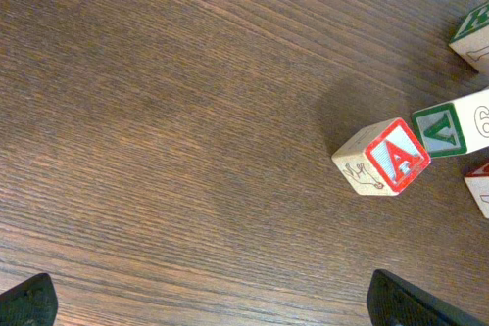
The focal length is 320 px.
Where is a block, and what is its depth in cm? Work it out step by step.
Location: (382, 158)
Endpoints: (351, 183), (414, 135)
Size in the image = √((414 − 351)² + (183 − 135)²) = 79 px
Physical size ≈ 4.0 cm
Distance = focal length × physical size / size in the image = 320 × 4.0 / 79 = 16.2 cm
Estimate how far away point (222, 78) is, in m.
0.179
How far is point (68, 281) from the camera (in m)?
0.160
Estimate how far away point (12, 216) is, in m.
0.157
